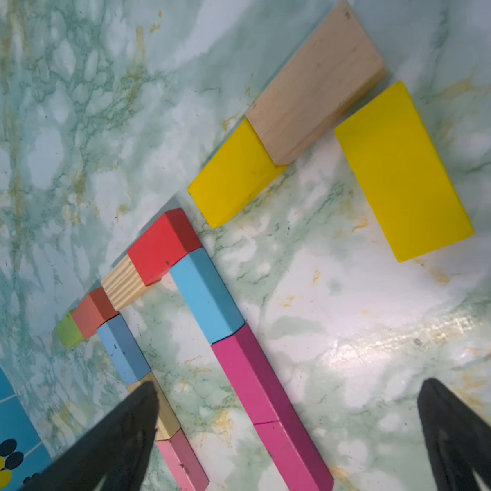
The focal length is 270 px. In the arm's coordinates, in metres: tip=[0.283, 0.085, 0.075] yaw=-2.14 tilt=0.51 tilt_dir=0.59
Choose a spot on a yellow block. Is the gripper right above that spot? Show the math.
Yellow block: pixel (239, 174)
Where the gripper would land: (338, 307)
Error right in the image ≈ -0.053 m
Error up in the image ≈ 0.067 m
Image right, in the arm's axes = (cos(yaw), sin(yaw)) = (cos(-2.14), sin(-2.14)) = (-0.539, -0.842)
Image up, in the arm's axes = (-sin(yaw), cos(yaw)) = (0.842, -0.539)
Move = error right · image right + error up · image up = -0.053 · (-0.539, -0.842) + 0.067 · (0.842, -0.539) = (0.085, 0.009) m
New position = tip + move = (0.283, 0.085) + (0.085, 0.009) = (0.368, 0.094) m
Distance to move = √(0.085² + 0.009²) = 0.085 m
Lined up (within 0.02 m)? 0.085 ≥ 0.02, so no
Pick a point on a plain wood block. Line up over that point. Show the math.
Plain wood block: pixel (315, 84)
Where the gripper would land: (338, 307)
Error right in the image ≈ -0.011 m
Error up in the image ≈ 0.103 m
Image right, in the arm's axes = (cos(yaw), sin(yaw)) = (cos(-2.14), sin(-2.14)) = (-0.539, -0.842)
Image up, in the arm's axes = (-sin(yaw), cos(yaw)) = (0.842, -0.539)
Move = error right · image right + error up · image up = -0.011 · (-0.539, -0.842) + 0.103 · (0.842, -0.539) = (0.093, -0.046) m
New position = tip + move = (0.283, 0.085) + (0.093, -0.046) = (0.376, 0.039) m
Distance to move = √(0.093² + (-0.046)²) = 0.104 m
Already lined up (within 0.02 m)? 0.104 ≥ 0.02, so no
